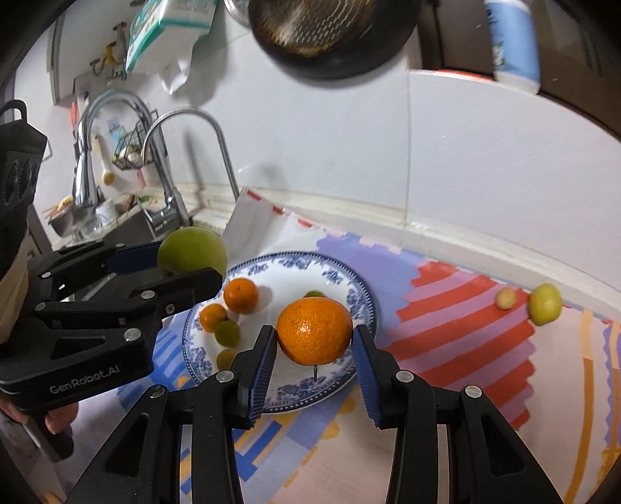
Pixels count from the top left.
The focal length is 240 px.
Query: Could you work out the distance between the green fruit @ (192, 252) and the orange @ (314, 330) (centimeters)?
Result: Around 8.5cm.
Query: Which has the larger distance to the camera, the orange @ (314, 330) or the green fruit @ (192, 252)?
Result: The farther one is the green fruit.
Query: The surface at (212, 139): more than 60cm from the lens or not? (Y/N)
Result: N
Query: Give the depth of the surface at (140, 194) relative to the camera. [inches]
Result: Around 31.7in.
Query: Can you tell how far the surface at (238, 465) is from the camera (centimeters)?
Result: Looks like 13.9cm.
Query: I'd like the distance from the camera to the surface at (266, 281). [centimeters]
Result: The camera is 30.6cm from the surface at (266, 281).
